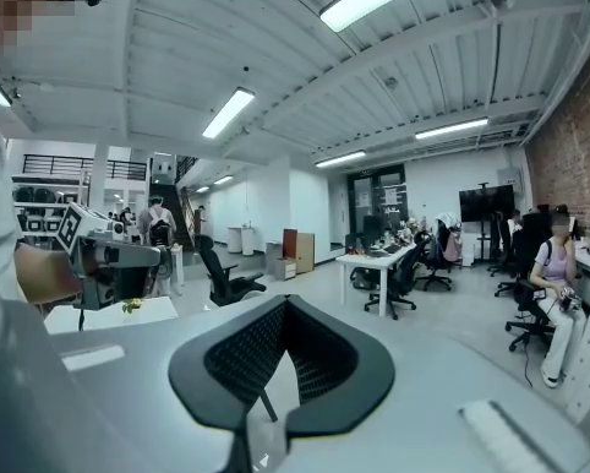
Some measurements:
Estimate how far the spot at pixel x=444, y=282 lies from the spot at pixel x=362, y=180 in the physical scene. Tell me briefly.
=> Straight line: 3.3 m.
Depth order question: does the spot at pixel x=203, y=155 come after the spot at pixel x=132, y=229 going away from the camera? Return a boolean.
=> false
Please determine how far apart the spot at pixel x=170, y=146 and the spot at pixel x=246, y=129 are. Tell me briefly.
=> The distance is about 1.8 m.
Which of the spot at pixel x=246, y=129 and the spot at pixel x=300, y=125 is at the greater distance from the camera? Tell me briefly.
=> It's the spot at pixel x=300, y=125.
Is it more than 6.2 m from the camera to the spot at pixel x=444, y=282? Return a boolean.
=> false
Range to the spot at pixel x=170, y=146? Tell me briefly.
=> Close to 2.9 m.
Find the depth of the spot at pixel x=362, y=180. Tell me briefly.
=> Maybe 4.9 m.
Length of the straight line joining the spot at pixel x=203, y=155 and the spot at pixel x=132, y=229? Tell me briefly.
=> It comes to 3.4 m.
